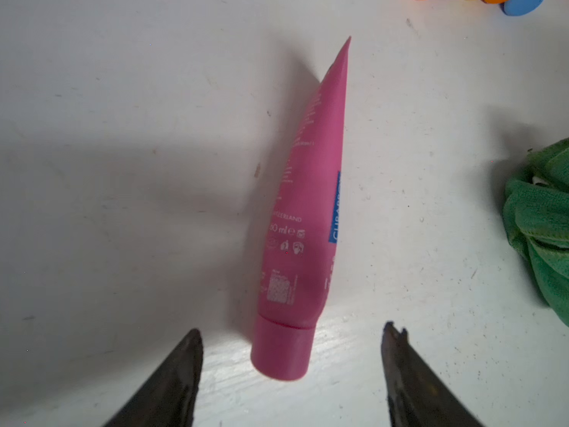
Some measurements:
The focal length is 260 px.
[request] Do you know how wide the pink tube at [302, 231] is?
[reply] 3.2 centimeters.
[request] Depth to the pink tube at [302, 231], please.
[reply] 12.4 centimeters.
